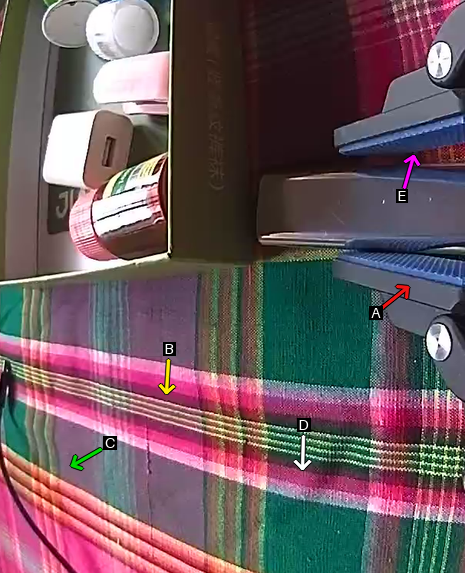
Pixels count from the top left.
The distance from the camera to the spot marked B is 17.6 cm.
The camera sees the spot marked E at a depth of 11.6 cm.
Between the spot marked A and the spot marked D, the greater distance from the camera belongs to the spot marked D.
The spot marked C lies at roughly 22.0 cm from the camera.
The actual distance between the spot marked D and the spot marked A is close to 7.7 cm.
